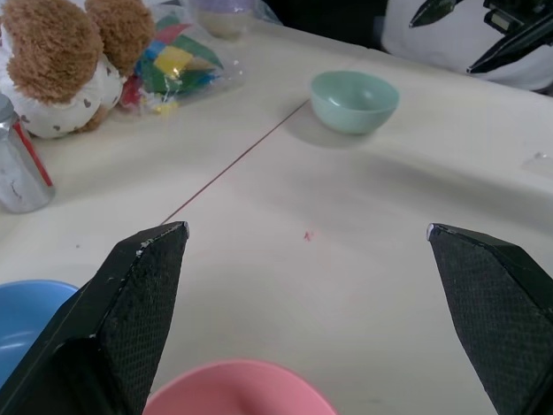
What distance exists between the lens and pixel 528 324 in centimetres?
6.4

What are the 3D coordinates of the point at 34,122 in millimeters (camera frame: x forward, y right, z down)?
(356, -251, -88)

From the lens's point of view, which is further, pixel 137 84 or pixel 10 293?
pixel 137 84

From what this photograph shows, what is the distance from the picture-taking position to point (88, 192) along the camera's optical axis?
0.356 metres

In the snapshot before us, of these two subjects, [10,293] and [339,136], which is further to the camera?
[339,136]

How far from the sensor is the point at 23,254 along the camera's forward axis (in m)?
0.297

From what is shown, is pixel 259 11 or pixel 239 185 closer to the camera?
pixel 239 185

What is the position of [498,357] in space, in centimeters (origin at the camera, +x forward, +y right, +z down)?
(7.2, 4.6, 3.1)

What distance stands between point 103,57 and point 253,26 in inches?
18.23

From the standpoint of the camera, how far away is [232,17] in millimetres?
644

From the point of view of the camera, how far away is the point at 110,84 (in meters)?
0.399

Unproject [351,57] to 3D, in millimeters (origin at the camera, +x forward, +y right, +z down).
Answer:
(689, 148, -297)

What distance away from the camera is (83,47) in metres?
0.324

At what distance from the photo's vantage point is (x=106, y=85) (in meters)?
0.394

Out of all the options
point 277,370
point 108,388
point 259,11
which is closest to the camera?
point 108,388

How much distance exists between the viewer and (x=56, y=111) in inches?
14.00

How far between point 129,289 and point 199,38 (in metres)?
0.541

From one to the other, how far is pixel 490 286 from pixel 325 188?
319mm

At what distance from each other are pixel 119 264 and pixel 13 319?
21.7cm

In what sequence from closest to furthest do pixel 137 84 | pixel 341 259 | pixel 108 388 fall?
pixel 108 388 → pixel 341 259 → pixel 137 84

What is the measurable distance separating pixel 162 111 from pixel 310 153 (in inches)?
8.05

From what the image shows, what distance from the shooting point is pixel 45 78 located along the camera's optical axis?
32.3 cm

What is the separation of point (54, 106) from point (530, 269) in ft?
1.350
